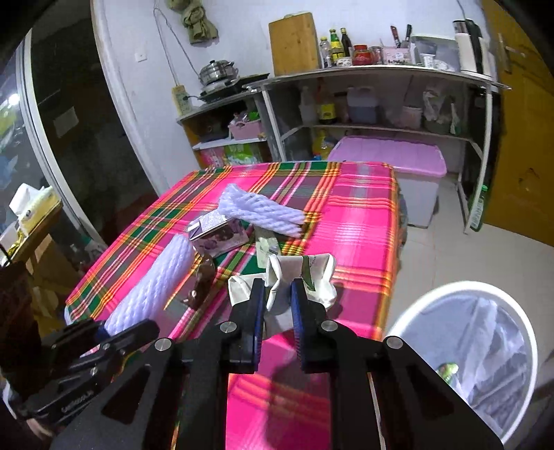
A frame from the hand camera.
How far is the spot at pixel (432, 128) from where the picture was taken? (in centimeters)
Approximately 74.9 cm.
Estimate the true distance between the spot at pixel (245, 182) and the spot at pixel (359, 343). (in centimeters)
About 43.5 cm, straight-line.
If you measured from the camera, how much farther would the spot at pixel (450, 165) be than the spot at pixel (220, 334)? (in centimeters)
Approximately 87.3 cm.
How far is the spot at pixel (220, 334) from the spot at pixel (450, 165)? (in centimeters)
148.2 cm
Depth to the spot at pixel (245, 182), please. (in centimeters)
Estimated at 46.2 cm.
